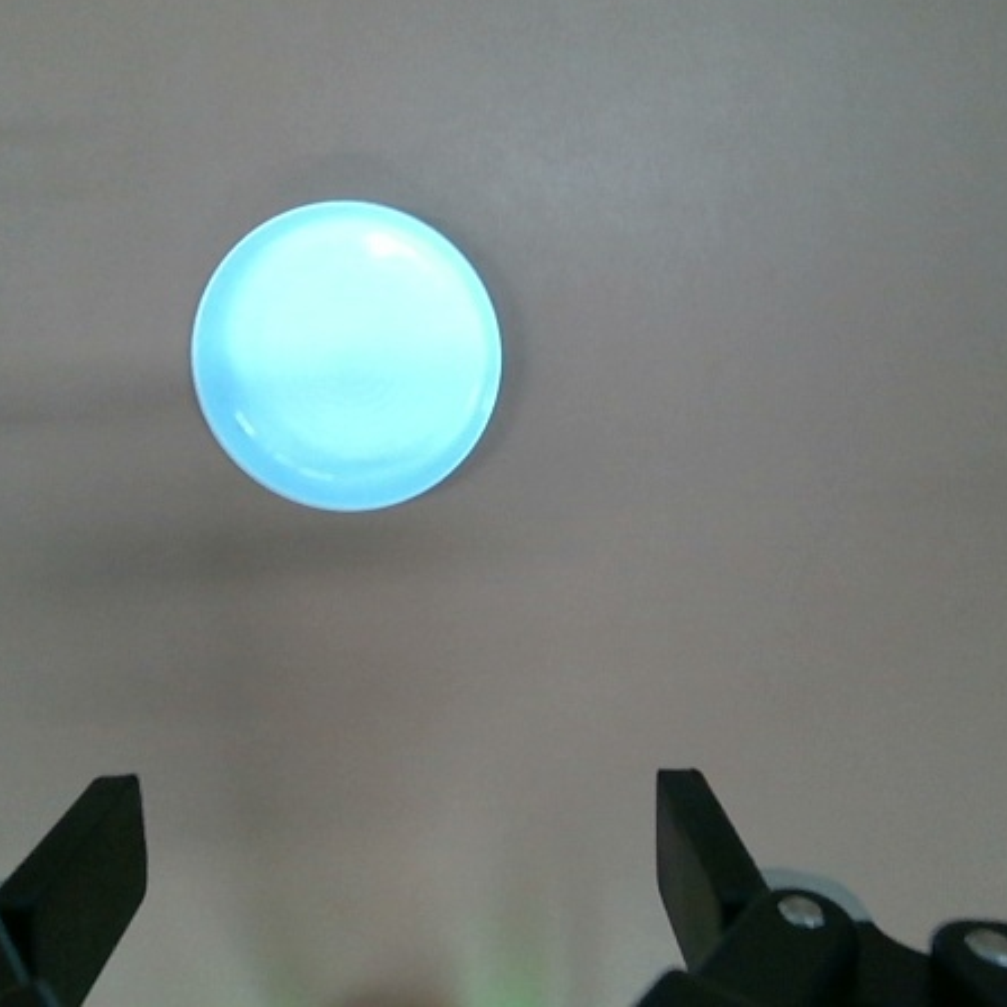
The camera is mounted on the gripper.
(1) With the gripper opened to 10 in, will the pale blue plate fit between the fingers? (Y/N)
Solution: Y
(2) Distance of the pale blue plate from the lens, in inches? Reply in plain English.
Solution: 20.9 in.
